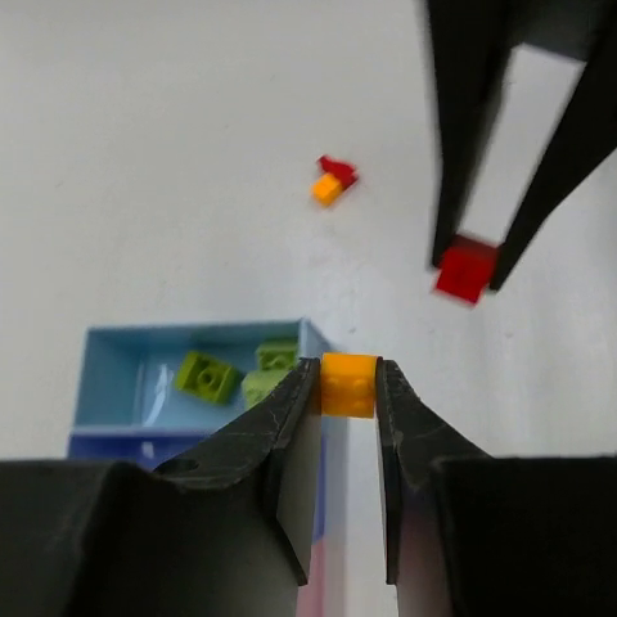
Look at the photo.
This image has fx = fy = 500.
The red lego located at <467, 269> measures 1.6 cm across.
